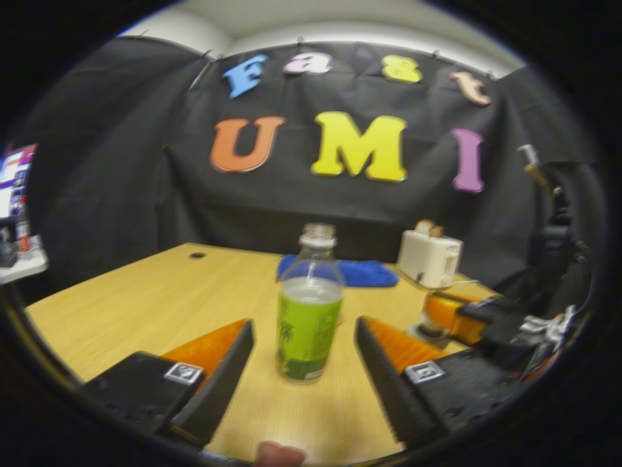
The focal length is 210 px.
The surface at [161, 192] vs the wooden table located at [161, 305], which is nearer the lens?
wooden table located at [161, 305]
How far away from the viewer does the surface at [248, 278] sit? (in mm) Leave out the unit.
488
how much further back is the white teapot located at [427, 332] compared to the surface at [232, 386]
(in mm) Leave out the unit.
117
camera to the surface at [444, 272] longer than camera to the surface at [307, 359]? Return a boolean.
True
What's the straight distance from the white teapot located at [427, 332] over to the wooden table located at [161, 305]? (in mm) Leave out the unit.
424
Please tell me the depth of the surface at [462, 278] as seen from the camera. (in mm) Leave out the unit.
578
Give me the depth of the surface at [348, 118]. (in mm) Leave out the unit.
654
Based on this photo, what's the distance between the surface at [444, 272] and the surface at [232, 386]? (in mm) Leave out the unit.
567
